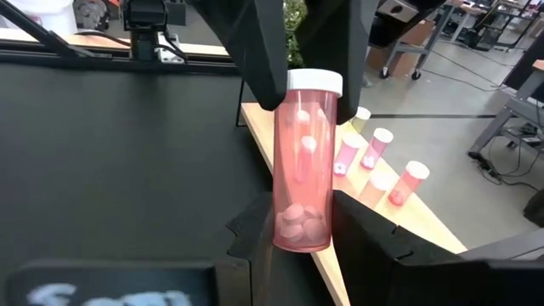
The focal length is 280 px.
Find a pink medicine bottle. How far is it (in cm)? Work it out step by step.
Position in the image: (305, 161)
Endpoints: (296, 252), (310, 69)
Apparent size = √((310 - 296)² + (252 - 69)²) = 184 px
Physical size ≈ 6.5 cm
Depth = focal length · physical size / apparent size = 280 · 6.5 / 184 = 9.9 cm
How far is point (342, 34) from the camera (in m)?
0.11
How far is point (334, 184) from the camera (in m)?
0.38
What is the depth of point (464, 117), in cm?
296.0
